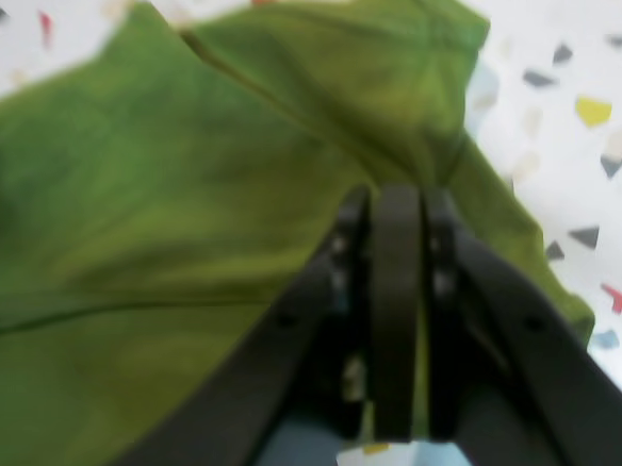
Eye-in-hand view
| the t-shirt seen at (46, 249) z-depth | 19.7 centimeters |
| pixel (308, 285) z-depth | 9.3 centimeters |
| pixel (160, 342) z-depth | 20.0 centimeters |
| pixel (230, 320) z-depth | 19.4 centimeters |
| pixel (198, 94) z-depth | 18.0 centimeters |
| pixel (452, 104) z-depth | 16.5 centimeters |
